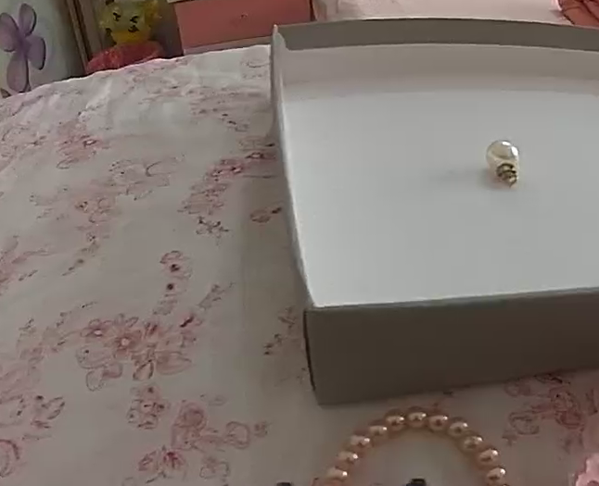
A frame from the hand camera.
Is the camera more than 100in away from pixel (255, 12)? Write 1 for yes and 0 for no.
0
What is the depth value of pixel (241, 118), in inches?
That's 10.7in.
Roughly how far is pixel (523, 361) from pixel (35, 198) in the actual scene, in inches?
8.3in or so.
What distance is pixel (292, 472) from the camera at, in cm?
Its depth is about 12.7cm.
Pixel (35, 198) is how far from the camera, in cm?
Approximately 23.9cm.
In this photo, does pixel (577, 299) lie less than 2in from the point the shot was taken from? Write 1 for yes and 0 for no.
0
